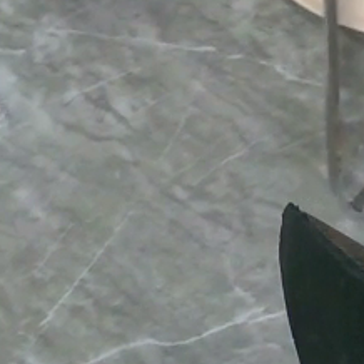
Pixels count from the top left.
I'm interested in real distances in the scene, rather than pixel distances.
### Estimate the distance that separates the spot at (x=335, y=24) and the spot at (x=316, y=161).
~7 cm

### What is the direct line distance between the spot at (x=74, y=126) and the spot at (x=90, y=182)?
The distance is about 3 cm.

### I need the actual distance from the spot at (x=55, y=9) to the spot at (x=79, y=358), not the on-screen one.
About 20 cm apart.

